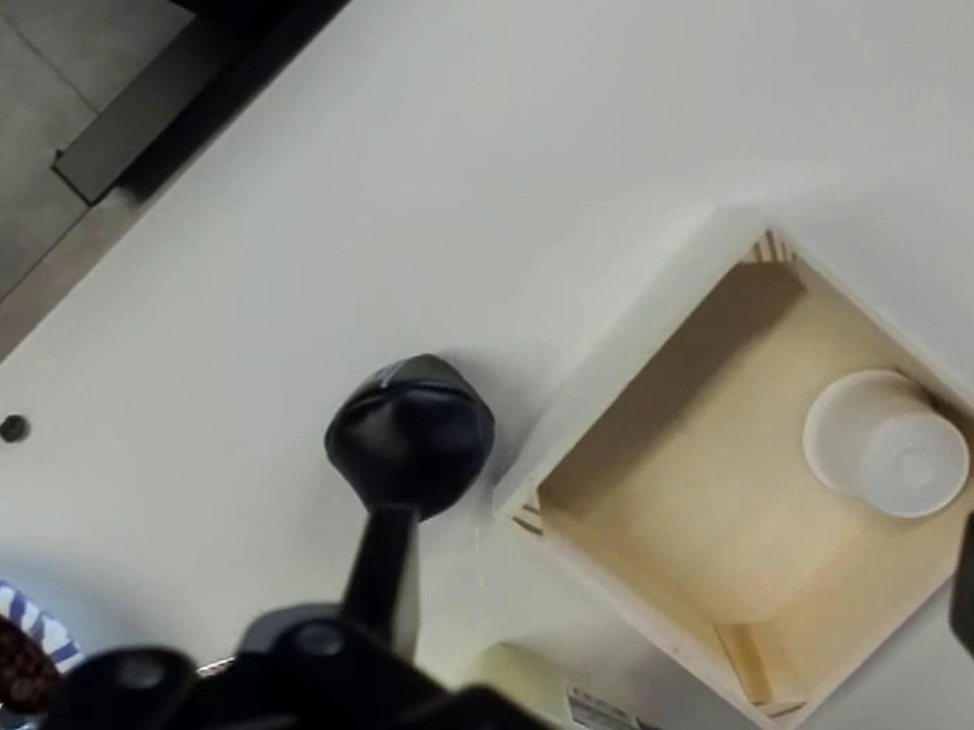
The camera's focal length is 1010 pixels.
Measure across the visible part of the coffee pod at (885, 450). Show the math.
Real span: about 6.3 cm
Endpoints: (824, 389), (943, 509)
Span in the image = sqrt((943 - 824)^2 + (509 - 389)^2) = 169 px
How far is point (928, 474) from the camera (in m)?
0.342
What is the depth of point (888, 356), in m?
0.379
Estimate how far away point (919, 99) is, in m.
0.360
